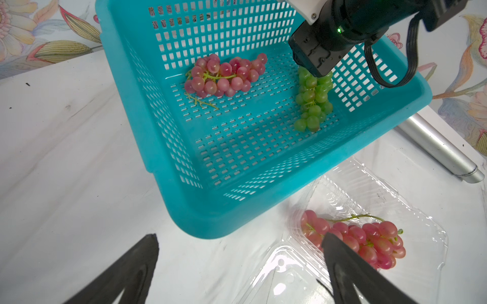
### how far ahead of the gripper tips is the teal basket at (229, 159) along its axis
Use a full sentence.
Counting only the direction the gripper points, the teal basket at (229, 159) is ahead of the jaw tips by 5.9 in.

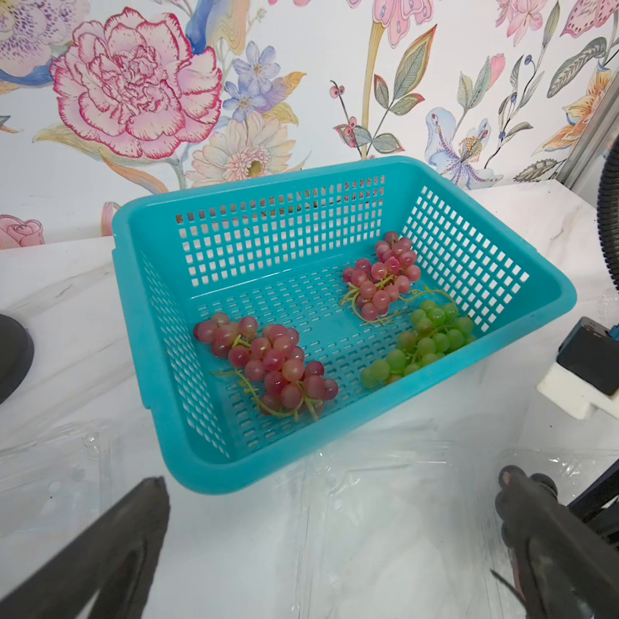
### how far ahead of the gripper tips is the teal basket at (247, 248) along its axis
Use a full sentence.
Counting only the direction the gripper points, the teal basket at (247, 248) is ahead of the jaw tips by 11.8 in.

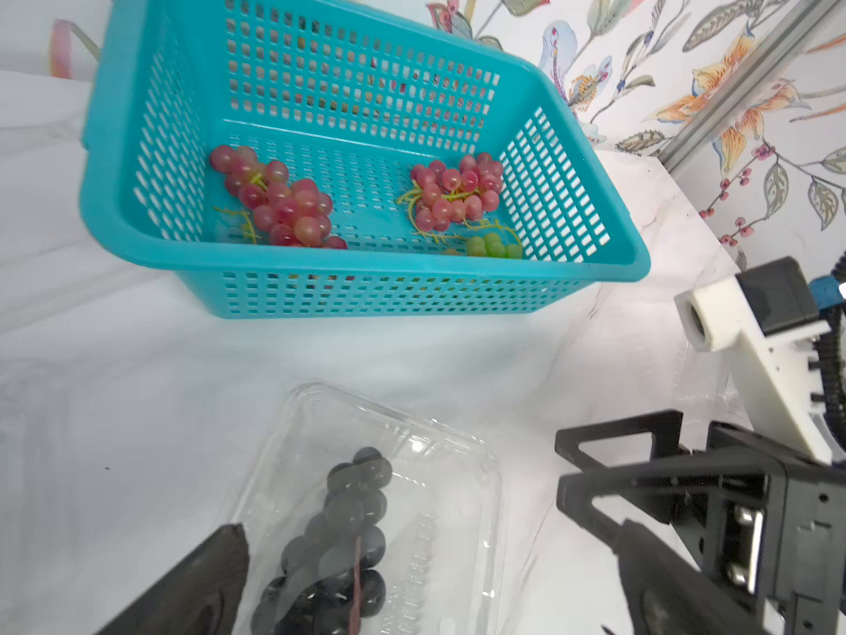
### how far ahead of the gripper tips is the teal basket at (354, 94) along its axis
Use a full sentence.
Counting only the direction the gripper points, the teal basket at (354, 94) is ahead of the jaw tips by 13.7 in.

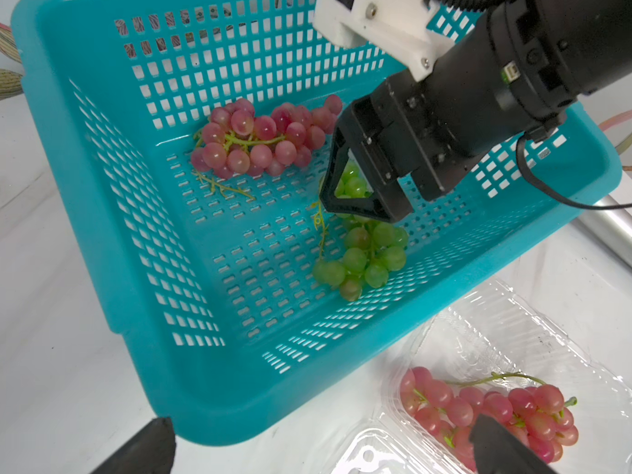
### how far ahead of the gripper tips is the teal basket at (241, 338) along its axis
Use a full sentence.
Counting only the direction the gripper points, the teal basket at (241, 338) is ahead of the jaw tips by 4.7 in.

